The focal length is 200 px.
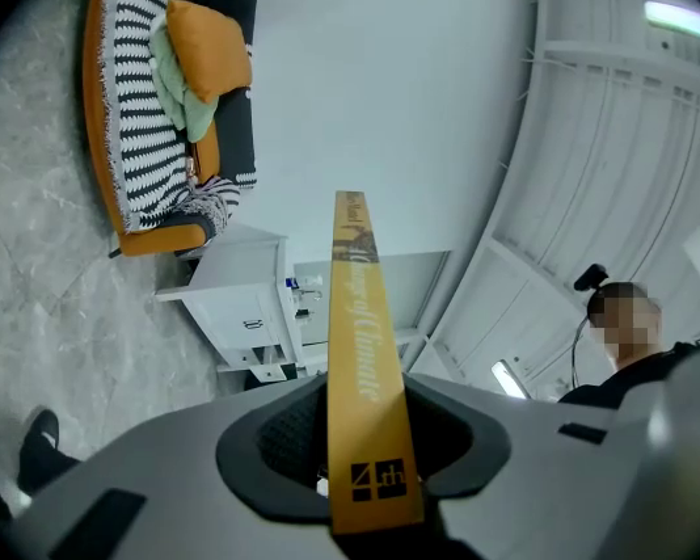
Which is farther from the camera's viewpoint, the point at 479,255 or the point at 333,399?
the point at 479,255

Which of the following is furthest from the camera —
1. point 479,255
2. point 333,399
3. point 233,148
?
point 479,255

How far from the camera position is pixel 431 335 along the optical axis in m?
2.728

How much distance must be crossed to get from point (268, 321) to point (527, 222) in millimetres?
2598

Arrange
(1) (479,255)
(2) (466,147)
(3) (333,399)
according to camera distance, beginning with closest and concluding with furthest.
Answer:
(3) (333,399) → (2) (466,147) → (1) (479,255)

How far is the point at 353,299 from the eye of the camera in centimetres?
10.9

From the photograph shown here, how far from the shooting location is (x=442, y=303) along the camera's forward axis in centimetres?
225.2

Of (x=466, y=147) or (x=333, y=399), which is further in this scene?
(x=466, y=147)

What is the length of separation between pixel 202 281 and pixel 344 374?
1217mm

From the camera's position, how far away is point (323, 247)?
4.921 feet

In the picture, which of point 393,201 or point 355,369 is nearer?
point 355,369

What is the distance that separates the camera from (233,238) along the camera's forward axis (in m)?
1.272

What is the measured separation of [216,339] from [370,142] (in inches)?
64.65

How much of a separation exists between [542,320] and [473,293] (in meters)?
0.884

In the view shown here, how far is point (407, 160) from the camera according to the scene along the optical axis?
122.5cm

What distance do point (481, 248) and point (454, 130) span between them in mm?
1152

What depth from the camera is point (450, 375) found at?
2.348 meters

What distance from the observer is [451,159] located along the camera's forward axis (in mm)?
1252

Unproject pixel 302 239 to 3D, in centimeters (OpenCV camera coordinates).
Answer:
(-35.2, -29.9, 142.5)

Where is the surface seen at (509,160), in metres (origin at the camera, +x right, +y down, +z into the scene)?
(1.379, -1.070, 1.282)

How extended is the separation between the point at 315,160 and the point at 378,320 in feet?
4.258

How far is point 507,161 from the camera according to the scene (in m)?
1.291

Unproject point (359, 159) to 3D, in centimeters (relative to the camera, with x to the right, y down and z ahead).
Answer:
(5.6, -78.6, 117.5)
